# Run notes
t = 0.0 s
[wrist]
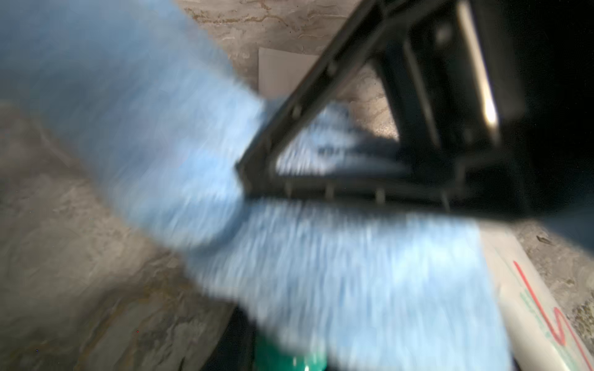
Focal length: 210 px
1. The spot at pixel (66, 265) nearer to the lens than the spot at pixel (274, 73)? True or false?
true
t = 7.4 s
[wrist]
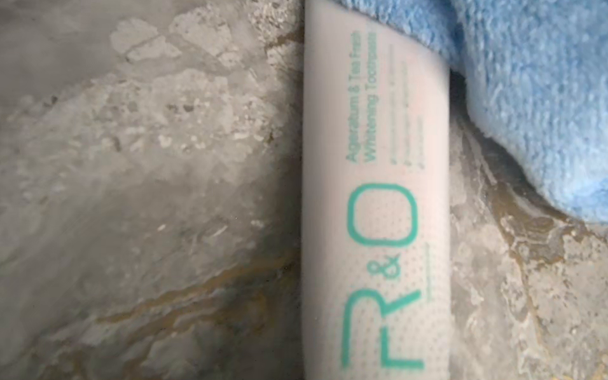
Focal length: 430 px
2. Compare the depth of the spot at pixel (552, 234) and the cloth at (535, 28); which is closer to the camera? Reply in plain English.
In this photo, of the spot at pixel (552, 234) and the cloth at (535, 28), the one closer to the camera is the cloth at (535, 28).
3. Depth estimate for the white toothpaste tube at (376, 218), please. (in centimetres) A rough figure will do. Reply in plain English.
From the viewpoint of this photo, the white toothpaste tube at (376, 218) is 9cm away.
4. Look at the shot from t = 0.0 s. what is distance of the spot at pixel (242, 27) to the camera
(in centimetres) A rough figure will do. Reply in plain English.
Along the camera's viewing axis, the spot at pixel (242, 27) is 14cm out.
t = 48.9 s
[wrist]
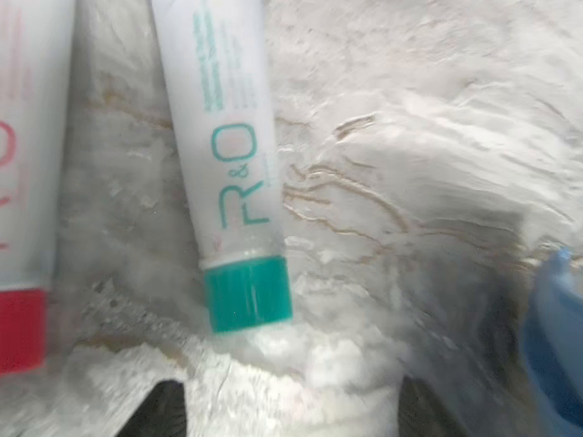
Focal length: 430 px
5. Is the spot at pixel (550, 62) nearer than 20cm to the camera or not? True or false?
false
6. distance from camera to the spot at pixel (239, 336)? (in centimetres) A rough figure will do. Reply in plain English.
Relative to the camera, the spot at pixel (239, 336) sits at a depth of 16cm.
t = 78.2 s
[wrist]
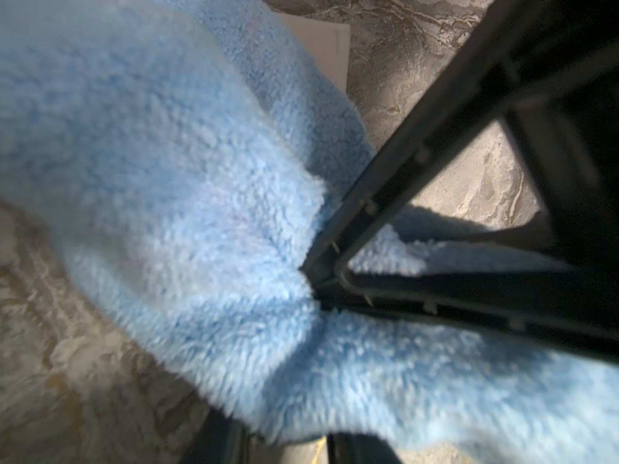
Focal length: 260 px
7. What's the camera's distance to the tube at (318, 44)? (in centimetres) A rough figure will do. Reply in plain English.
The tube at (318, 44) appears at a camera distance of 14cm.
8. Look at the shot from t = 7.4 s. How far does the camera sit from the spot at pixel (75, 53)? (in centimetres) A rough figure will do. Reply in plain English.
The distance from the camera to the spot at pixel (75, 53) is 12cm.
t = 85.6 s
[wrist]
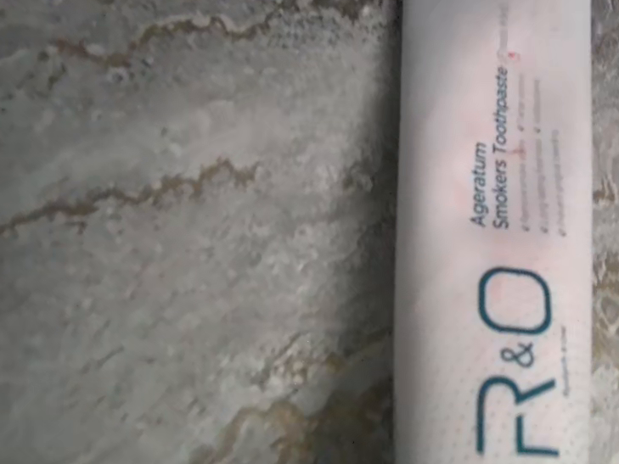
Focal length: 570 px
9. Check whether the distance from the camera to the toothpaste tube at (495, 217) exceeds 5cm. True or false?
true
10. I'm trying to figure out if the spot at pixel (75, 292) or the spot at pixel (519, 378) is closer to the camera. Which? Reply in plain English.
Of the spot at pixel (75, 292) and the spot at pixel (519, 378), the camera is closer to the spot at pixel (519, 378).
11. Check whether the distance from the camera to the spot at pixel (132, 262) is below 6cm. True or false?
false
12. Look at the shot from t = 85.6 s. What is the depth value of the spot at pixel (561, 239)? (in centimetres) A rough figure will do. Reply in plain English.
The spot at pixel (561, 239) has a depth from the camera of 9cm.
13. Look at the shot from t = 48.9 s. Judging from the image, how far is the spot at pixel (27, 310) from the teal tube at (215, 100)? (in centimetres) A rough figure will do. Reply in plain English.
The spot at pixel (27, 310) and the teal tube at (215, 100) are 8cm apart.
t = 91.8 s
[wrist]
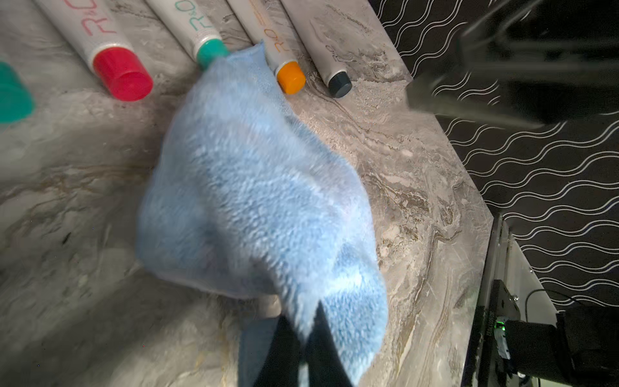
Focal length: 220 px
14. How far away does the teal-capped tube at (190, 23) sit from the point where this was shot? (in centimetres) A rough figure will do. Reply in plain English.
Seen from the camera, the teal-capped tube at (190, 23) lies at a depth of 18cm.
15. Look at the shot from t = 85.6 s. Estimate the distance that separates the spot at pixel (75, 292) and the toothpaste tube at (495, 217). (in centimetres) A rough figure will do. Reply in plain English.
The segment joining the spot at pixel (75, 292) and the toothpaste tube at (495, 217) has a length of 7cm.
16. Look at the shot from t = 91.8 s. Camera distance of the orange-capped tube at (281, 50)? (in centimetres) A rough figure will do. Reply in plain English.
The estimated depth of the orange-capped tube at (281, 50) from the camera is 23cm.
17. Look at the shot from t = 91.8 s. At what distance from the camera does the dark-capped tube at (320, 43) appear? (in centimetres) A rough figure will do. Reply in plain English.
In camera coordinates, the dark-capped tube at (320, 43) has a depth of 30cm.
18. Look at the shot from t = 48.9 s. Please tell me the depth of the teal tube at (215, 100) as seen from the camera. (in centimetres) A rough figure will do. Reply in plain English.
Looking through the camera, the teal tube at (215, 100) is about 15cm away.
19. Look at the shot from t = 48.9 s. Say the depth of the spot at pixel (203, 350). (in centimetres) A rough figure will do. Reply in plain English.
The spot at pixel (203, 350) is at a depth of 16cm.
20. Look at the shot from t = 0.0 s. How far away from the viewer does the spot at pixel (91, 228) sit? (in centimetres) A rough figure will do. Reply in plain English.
The spot at pixel (91, 228) appears at a camera distance of 9cm.
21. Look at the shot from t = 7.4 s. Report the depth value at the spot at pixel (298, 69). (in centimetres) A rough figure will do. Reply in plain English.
The camera is separated from the spot at pixel (298, 69) by 13cm.
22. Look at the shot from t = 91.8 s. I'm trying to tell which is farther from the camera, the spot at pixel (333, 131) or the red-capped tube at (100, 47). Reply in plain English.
Of the spot at pixel (333, 131) and the red-capped tube at (100, 47), the more remote from the camera is the spot at pixel (333, 131).
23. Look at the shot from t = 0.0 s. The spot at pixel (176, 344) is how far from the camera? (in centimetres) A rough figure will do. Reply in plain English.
Relative to the camera, the spot at pixel (176, 344) sits at a depth of 9cm.
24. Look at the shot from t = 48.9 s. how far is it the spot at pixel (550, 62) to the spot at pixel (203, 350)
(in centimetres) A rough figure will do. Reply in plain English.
The distance separating the spot at pixel (550, 62) and the spot at pixel (203, 350) is roughly 25cm.
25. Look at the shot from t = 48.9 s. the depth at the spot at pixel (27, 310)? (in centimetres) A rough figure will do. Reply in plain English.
The distance between the lens and the spot at pixel (27, 310) is 12cm.
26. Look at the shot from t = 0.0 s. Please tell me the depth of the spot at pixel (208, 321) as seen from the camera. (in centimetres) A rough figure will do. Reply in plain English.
The spot at pixel (208, 321) is at a depth of 9cm.
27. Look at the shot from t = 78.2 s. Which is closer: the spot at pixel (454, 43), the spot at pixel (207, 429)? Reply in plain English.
The nearer to the camera, of the spot at pixel (454, 43) and the spot at pixel (207, 429), is the spot at pixel (207, 429).
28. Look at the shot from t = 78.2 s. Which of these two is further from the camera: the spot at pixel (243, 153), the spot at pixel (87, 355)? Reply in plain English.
As for the spot at pixel (243, 153) and the spot at pixel (87, 355), the farther away is the spot at pixel (87, 355).
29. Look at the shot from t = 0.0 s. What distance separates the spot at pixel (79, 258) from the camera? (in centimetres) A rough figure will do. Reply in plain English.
The spot at pixel (79, 258) has a depth from the camera of 9cm.
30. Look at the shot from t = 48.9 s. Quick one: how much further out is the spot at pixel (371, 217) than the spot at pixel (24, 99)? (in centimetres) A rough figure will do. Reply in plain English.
The offset in depth of the spot at pixel (371, 217) relative to the spot at pixel (24, 99) is 6cm.
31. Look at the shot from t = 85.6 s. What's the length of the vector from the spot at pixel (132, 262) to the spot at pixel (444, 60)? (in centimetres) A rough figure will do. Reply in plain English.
Between the spot at pixel (132, 262) and the spot at pixel (444, 60), the distance is 7cm.
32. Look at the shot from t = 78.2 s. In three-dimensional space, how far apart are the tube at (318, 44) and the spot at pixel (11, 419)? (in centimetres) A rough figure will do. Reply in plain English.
distance from the tube at (318, 44) to the spot at pixel (11, 419) is roughly 19cm
